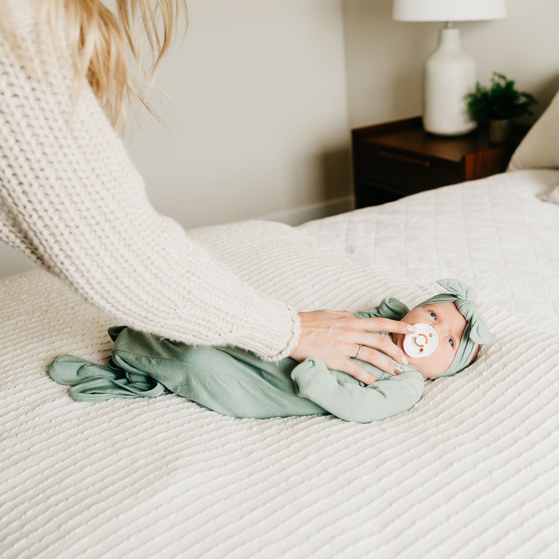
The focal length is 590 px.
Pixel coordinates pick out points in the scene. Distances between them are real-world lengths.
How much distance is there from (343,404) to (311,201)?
2649mm

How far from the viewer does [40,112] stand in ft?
2.21

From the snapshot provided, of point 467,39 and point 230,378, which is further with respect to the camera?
point 467,39

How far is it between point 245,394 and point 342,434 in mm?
178

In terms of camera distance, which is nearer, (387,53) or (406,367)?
(406,367)

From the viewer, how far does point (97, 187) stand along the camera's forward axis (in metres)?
0.73

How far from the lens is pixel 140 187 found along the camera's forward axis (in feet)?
2.60

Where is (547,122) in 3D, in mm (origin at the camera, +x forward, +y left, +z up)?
(2047, -924, 540)

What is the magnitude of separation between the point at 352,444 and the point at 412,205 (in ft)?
3.65

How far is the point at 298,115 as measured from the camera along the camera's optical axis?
3279 mm

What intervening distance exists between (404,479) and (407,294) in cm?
53

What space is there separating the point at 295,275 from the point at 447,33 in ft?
5.19

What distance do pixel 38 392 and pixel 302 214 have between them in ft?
8.42

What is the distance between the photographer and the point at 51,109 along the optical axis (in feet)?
2.23

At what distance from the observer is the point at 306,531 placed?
28.6 inches

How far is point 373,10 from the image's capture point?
9.94ft

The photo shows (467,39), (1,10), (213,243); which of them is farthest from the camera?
(467,39)

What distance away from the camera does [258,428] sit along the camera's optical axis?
3.14ft

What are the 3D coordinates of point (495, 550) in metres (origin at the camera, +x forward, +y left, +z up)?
(0.69, -0.25, -0.31)

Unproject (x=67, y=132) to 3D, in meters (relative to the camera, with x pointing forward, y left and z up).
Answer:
(0.69, 0.25, 0.17)

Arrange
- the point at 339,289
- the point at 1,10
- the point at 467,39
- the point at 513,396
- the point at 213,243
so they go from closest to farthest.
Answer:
the point at 1,10 < the point at 513,396 < the point at 339,289 < the point at 213,243 < the point at 467,39

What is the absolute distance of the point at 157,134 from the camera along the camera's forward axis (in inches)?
115
